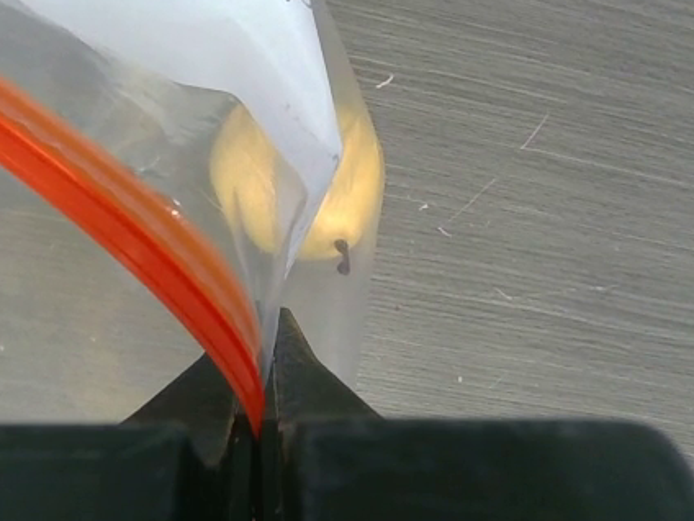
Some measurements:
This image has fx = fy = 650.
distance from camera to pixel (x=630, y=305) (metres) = 0.391
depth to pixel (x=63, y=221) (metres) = 0.310
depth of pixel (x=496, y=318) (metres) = 0.369
